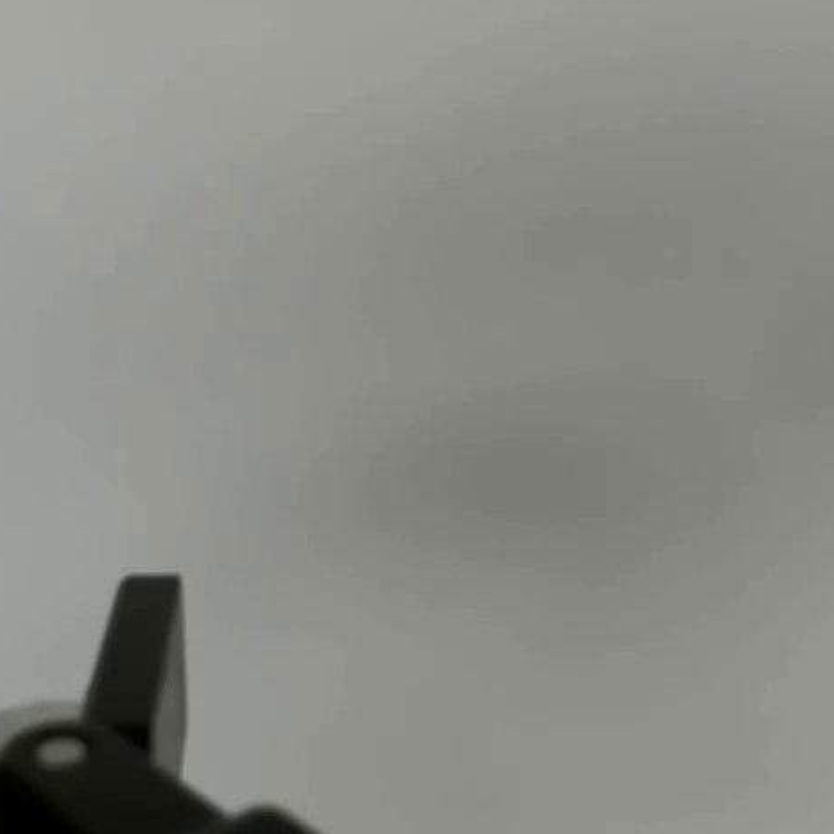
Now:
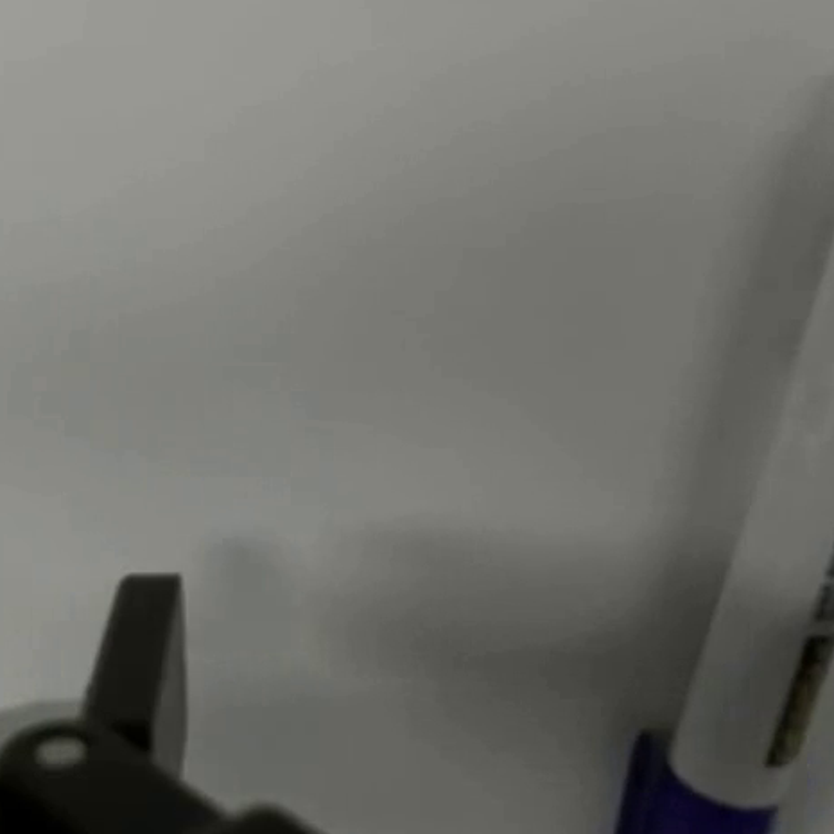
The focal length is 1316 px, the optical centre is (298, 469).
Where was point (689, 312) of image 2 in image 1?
out of view
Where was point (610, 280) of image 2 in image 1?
out of view
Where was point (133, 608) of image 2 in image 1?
on the gripper
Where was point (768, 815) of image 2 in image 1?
out of view
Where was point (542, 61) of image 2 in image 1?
out of view
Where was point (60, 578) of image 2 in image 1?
[694, 197]
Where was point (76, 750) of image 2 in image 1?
on the gripper
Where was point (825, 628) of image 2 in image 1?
out of view
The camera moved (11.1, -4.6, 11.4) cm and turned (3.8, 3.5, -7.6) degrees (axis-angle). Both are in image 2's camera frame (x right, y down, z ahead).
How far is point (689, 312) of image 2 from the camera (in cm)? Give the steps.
Match in image 1: out of view, so can't triangulate
Depth ≈ 16.3 cm
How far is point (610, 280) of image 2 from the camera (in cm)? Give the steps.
Match in image 1: out of view, so can't triangulate
Depth ≈ 16.3 cm
